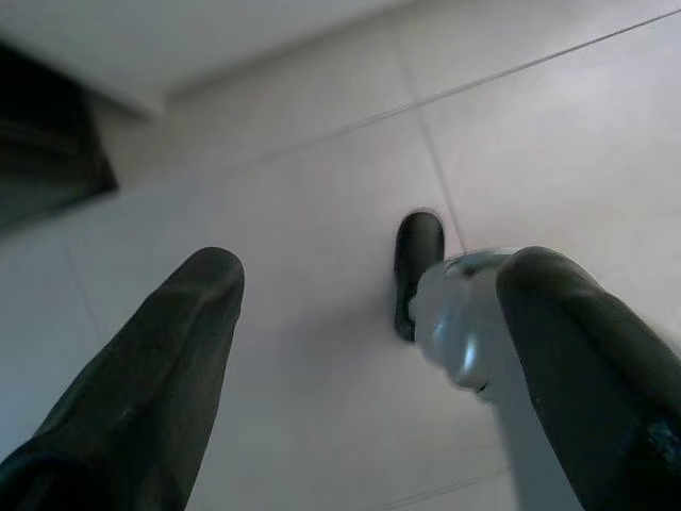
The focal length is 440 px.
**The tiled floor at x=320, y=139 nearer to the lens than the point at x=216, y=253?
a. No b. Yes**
a

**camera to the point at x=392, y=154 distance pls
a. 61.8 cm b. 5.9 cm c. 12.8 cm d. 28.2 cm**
a

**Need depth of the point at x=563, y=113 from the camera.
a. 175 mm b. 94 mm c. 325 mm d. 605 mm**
d

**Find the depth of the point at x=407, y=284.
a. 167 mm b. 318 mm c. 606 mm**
c

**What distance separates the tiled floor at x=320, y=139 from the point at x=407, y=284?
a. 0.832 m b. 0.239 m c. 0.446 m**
b

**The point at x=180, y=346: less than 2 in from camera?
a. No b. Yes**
a

